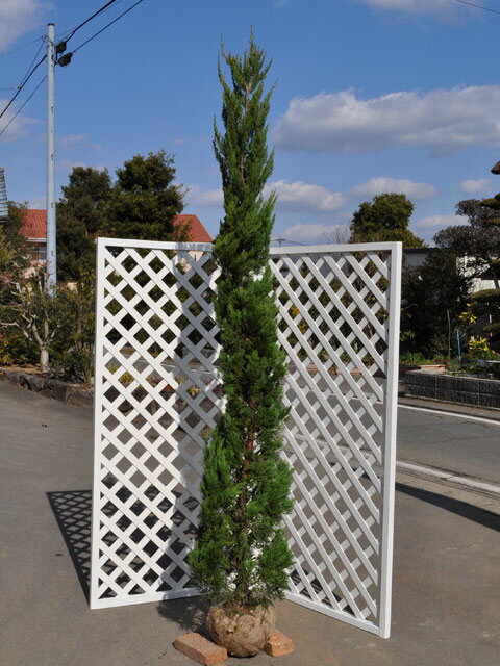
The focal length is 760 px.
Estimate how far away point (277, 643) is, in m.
4.148
